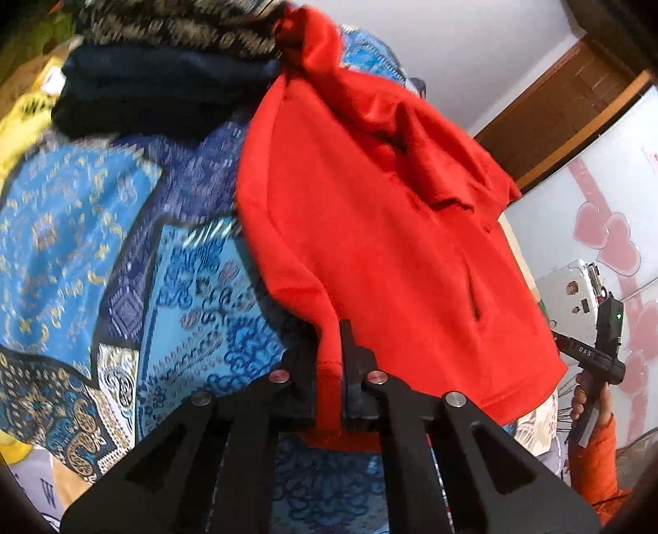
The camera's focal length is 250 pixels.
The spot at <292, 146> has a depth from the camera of 0.18 m.
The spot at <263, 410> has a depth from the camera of 0.06 m.
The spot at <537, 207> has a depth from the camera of 0.90 m.
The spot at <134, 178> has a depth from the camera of 0.18 m.
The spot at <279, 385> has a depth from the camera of 0.07 m.
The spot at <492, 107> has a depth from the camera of 1.49 m.
